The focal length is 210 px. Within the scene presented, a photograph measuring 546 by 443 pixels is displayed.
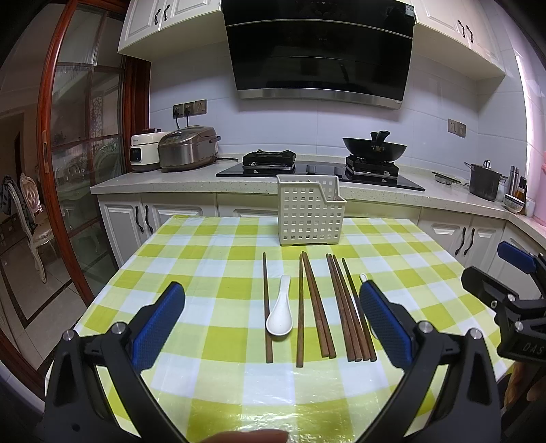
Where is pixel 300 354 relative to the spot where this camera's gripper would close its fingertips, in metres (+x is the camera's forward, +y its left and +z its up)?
(0.095, -0.036, -0.127)

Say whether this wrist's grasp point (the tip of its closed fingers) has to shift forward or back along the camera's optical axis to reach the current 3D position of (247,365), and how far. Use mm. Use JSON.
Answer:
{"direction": "forward", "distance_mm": 82}

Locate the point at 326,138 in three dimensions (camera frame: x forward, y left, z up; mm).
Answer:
(1099, -310, 493)

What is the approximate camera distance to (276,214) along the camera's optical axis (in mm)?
718

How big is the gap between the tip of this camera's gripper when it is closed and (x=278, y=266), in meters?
0.28

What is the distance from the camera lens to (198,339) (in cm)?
24.1

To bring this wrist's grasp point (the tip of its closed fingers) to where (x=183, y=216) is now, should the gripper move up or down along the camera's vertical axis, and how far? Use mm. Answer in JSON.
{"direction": "up", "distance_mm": 60}

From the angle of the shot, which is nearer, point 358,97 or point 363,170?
point 363,170

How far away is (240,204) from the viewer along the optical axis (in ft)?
2.38

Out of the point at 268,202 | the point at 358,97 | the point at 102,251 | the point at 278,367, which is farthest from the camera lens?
the point at 102,251

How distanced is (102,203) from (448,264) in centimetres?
143.2

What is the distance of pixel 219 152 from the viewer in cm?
123.8

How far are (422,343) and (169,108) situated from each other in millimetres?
1575

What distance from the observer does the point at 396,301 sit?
0.30 meters

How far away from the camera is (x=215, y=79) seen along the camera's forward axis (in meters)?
1.04

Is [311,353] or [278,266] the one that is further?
[278,266]

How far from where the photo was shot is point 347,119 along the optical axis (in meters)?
1.03

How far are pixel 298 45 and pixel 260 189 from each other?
2.462ft

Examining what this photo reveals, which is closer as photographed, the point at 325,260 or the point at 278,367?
the point at 278,367

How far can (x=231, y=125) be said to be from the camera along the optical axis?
1156 millimetres

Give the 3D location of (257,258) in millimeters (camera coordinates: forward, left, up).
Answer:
(430, 30, -70)

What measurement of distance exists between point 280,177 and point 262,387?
41.9 centimetres

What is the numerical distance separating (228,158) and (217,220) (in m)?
0.63

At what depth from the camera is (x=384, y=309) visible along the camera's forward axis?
8.1cm

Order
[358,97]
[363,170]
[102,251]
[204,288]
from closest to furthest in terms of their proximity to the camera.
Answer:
[204,288]
[363,170]
[358,97]
[102,251]

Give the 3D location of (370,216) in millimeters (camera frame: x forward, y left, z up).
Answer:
(648, -326, 28)

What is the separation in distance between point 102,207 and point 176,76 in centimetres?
96.5
